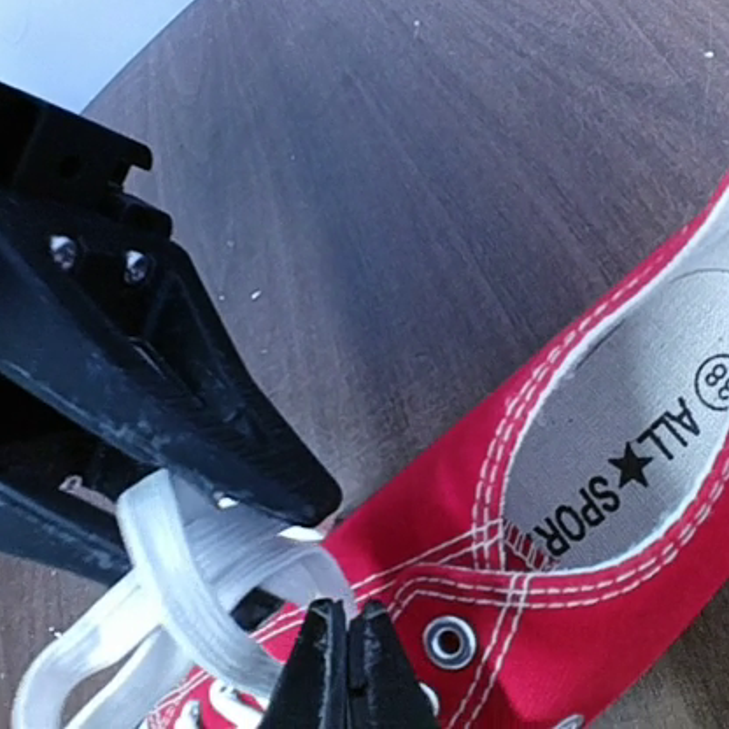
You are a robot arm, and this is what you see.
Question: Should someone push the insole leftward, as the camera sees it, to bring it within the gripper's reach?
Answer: yes

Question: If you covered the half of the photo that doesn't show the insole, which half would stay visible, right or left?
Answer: right

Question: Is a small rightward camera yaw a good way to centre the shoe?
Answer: yes

